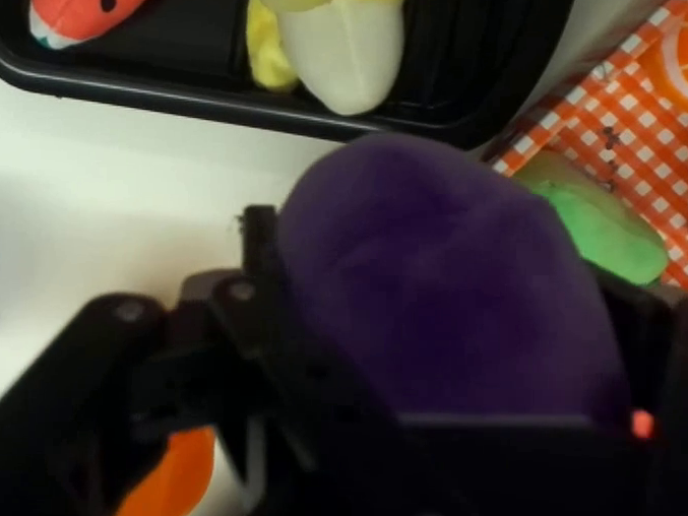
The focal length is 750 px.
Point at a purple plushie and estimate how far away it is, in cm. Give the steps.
Location: (440, 276)
Opposite edges: (286, 267), (598, 287)
Size in the image = sqrt((598 - 286)^2 + (287 - 267)^2) = 313 px
Real size: about 5.2 cm
Depth = focal length * real size / size in the image = 750 * 5.2 / 313 = 12.5 cm
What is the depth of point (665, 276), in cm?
32.8
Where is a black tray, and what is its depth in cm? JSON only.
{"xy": [165, 65], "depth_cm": 34.6}
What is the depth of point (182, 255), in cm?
36.5
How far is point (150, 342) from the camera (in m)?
0.11
